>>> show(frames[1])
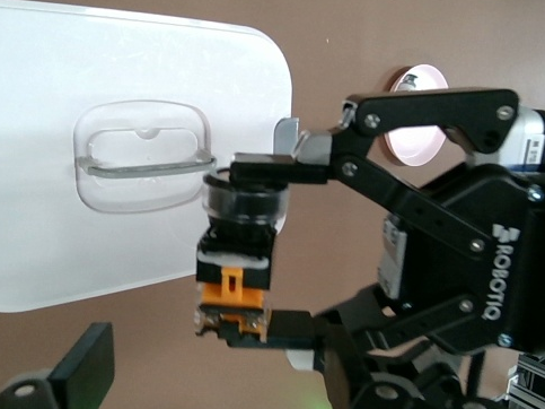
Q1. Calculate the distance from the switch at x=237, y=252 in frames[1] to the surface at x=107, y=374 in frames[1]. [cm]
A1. 6.1cm.

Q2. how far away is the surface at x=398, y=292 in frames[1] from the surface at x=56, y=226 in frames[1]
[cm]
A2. 27.7cm.

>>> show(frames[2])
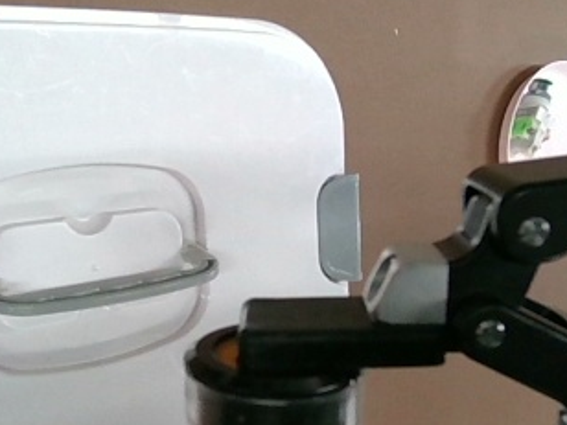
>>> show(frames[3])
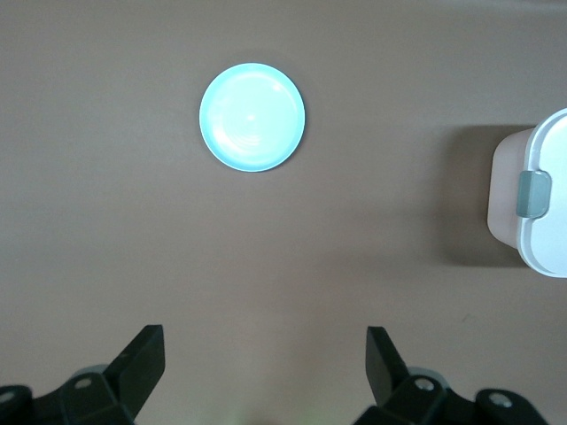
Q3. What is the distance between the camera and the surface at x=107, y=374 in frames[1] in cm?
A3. 14.9cm.

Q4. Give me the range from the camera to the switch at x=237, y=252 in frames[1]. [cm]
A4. 16.0cm.

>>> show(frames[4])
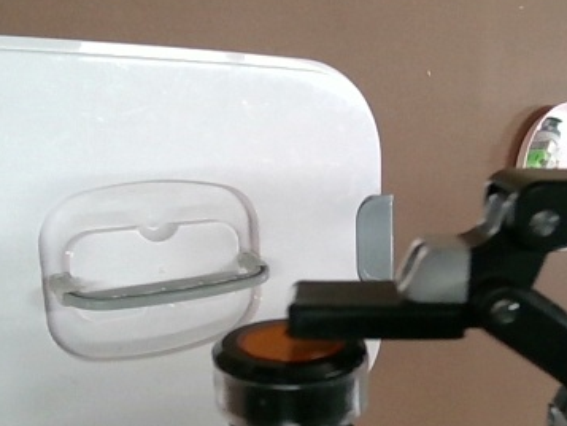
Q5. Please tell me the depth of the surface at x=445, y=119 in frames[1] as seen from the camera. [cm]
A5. 15.6cm.

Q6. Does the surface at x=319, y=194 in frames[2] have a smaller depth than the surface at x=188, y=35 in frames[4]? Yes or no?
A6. Yes.

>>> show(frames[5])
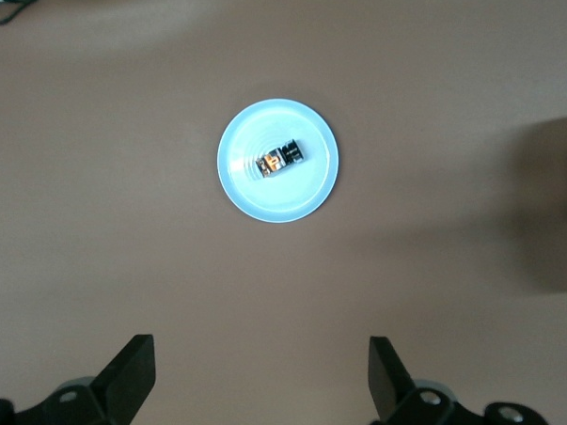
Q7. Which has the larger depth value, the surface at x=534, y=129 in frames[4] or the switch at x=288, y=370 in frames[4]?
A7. The surface at x=534, y=129 in frames[4].

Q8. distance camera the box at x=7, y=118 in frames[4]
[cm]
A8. 30.6cm.

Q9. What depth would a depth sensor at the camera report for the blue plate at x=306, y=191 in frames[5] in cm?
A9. 56.7cm.

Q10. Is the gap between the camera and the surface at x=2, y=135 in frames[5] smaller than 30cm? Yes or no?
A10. No.

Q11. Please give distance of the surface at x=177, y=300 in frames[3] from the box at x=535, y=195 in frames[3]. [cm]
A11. 62.3cm.

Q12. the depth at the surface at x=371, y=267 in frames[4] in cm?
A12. 42.4cm.

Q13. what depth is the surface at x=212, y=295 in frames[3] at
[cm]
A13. 66.8cm.

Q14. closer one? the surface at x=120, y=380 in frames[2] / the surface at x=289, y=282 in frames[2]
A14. The surface at x=120, y=380 in frames[2].

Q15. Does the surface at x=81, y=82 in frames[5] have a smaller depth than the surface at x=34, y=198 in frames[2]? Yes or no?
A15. No.

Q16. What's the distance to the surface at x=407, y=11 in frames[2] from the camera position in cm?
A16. 65.2cm.

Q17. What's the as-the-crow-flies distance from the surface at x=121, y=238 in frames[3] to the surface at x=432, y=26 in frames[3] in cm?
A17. 68.2cm.

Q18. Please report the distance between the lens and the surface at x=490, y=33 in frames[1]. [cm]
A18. 91.9cm.

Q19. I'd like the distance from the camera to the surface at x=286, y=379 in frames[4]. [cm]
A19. 11.6cm.

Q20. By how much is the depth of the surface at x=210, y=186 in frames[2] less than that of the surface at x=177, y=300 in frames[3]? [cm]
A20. 29.4cm.

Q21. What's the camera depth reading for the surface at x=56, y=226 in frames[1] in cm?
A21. 34.1cm.

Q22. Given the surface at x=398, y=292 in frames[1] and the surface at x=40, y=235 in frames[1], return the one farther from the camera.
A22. The surface at x=40, y=235 in frames[1].

